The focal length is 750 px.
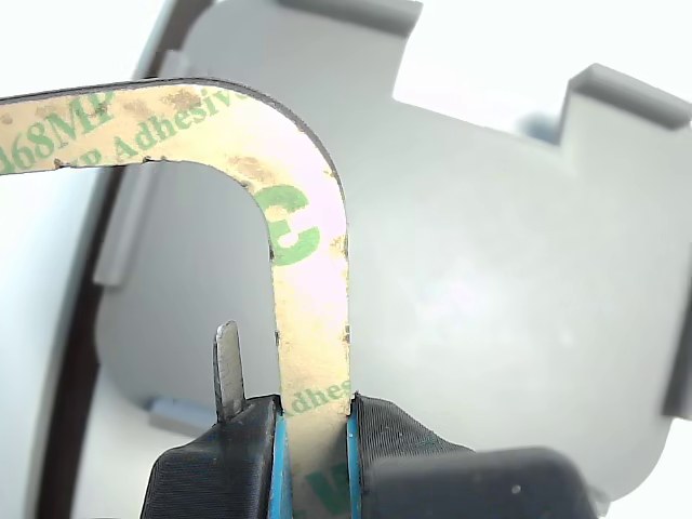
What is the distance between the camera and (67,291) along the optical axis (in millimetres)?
322

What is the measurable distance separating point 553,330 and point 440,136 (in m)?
0.090

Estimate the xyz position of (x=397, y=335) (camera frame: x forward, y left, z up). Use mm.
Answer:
(287, -15, -23)

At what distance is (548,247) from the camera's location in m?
0.296

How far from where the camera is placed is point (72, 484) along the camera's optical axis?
1.045 feet

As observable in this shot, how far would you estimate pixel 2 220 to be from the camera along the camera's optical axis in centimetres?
31.9

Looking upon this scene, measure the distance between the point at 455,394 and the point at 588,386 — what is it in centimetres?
5.8

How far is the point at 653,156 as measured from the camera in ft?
0.990

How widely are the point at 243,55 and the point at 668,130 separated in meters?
0.188

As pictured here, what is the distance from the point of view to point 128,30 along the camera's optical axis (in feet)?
1.082

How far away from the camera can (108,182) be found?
1.071 ft

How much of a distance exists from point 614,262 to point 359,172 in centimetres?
11.3

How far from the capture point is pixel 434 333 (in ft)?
0.950

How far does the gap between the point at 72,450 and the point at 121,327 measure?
0.087m

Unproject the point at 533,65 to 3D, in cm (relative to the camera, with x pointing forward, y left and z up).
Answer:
(34.6, -8.6, 10.4)

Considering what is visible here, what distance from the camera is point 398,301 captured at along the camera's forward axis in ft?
0.945

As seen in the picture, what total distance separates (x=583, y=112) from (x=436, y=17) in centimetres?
9.1

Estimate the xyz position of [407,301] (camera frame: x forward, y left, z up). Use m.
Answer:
(0.289, -0.019, -0.009)
